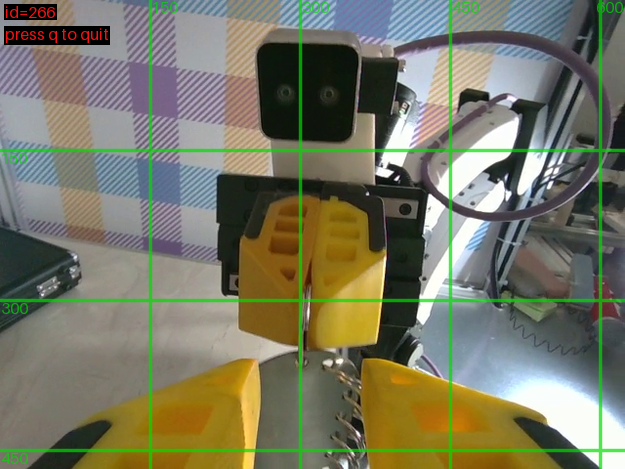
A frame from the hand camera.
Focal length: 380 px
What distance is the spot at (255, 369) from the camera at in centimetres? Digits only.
8.6
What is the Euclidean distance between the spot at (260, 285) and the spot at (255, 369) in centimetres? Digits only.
3.6
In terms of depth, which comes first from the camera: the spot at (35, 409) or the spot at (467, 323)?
spot at (35, 409)
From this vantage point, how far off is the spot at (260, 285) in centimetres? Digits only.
12.0
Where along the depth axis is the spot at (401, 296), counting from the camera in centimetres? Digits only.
18.2
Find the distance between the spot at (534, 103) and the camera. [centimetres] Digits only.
40.0
